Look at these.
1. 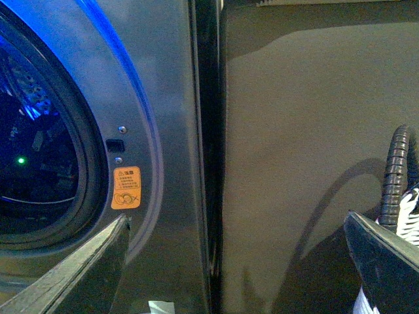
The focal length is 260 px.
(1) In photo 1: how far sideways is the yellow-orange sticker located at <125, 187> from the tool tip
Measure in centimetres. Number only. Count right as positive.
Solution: -10.6
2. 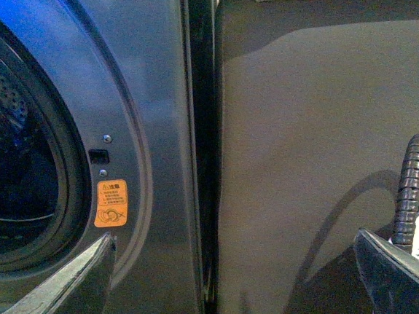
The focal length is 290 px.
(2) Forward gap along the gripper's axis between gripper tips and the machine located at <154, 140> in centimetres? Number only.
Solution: 16.7
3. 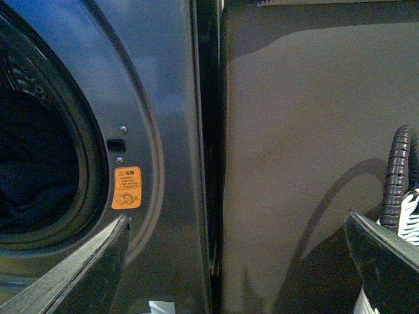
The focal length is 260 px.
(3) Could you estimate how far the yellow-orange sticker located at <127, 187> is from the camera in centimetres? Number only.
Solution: 30.4
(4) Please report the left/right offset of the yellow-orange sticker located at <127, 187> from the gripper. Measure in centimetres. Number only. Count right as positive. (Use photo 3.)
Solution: -10.4
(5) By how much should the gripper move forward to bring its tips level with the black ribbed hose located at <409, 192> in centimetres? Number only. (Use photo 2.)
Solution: 6.5
